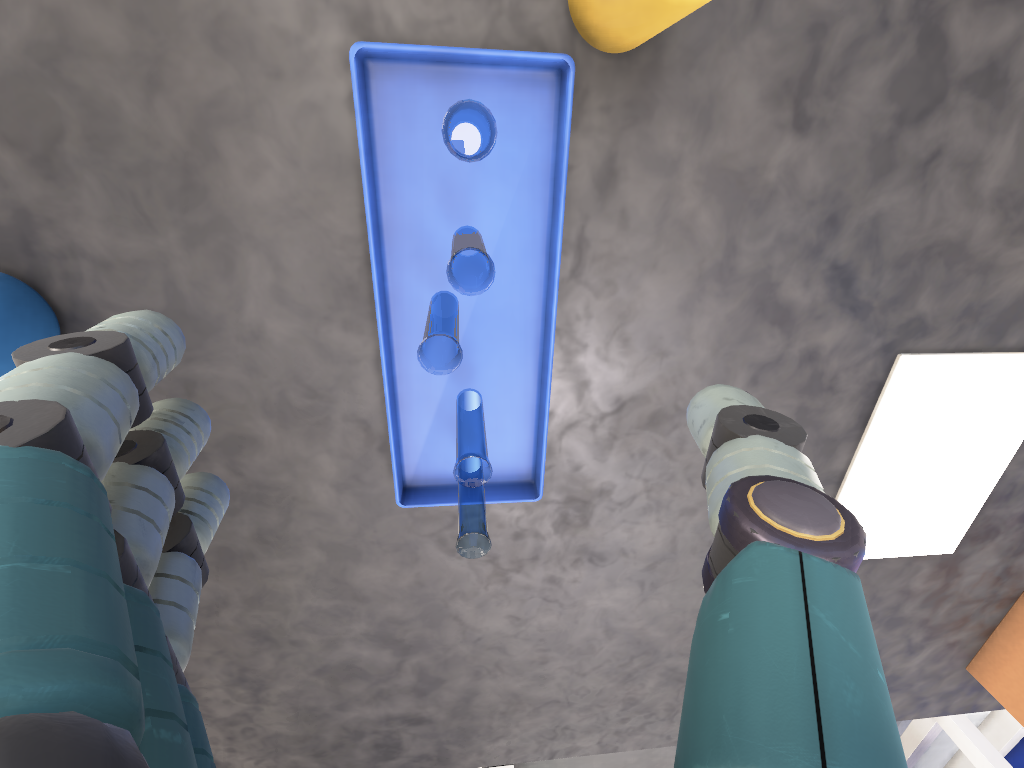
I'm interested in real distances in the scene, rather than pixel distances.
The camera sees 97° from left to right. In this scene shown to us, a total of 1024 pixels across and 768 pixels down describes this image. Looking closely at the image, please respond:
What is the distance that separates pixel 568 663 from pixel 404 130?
645mm

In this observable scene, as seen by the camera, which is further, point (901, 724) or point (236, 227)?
point (901, 724)

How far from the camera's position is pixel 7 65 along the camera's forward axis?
0.283m

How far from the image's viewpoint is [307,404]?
0.406 m

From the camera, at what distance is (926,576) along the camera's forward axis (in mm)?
612

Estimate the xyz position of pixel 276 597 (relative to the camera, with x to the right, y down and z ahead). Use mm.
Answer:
(-261, 236, 504)

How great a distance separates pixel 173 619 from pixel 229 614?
1.515 ft

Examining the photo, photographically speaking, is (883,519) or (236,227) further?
(883,519)

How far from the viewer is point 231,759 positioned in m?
0.628

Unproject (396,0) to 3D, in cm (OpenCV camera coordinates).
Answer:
(-7.3, -24.3, 28.9)

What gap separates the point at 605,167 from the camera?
345 mm

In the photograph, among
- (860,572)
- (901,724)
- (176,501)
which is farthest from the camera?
(901,724)

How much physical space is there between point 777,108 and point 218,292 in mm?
448

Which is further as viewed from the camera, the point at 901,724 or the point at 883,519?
the point at 901,724

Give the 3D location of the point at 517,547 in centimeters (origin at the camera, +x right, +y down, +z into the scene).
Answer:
(0.6, 18.3, 50.9)

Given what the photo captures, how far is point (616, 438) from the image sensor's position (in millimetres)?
458

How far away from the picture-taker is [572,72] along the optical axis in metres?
0.291

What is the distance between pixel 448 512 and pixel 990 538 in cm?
70.0

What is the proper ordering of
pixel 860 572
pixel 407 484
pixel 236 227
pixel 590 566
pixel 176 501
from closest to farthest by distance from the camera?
pixel 176 501 → pixel 236 227 → pixel 407 484 → pixel 590 566 → pixel 860 572

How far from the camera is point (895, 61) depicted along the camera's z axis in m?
0.334

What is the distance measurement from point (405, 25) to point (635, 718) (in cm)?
87.8

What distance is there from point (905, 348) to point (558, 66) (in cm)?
42.2

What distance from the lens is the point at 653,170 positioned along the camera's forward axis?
1.148 feet
